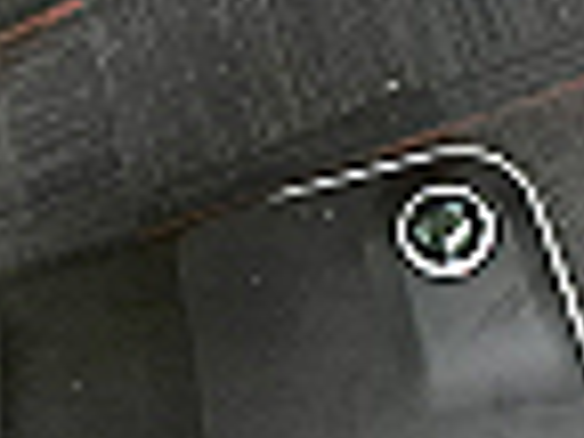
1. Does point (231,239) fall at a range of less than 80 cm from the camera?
yes
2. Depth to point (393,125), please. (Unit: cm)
I'd say 73.9 cm.
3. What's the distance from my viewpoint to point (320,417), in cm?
42.2 cm, roughly.
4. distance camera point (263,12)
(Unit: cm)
78.8 cm.
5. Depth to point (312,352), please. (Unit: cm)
43.5 cm from the camera.
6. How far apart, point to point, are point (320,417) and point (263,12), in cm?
Just about 50.4 cm.
